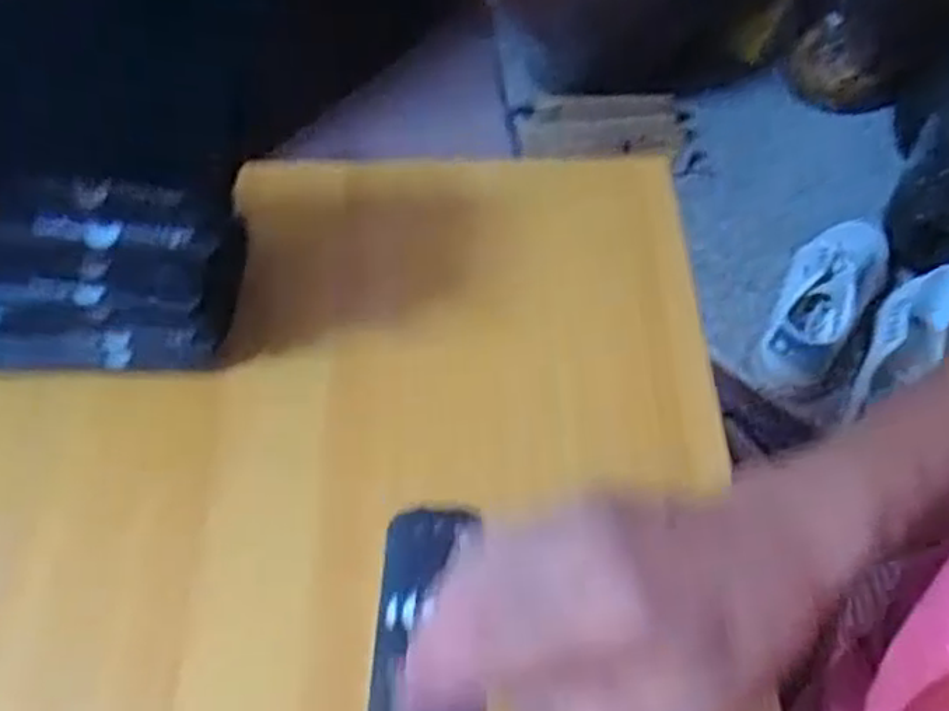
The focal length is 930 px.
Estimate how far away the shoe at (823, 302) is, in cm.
95.0
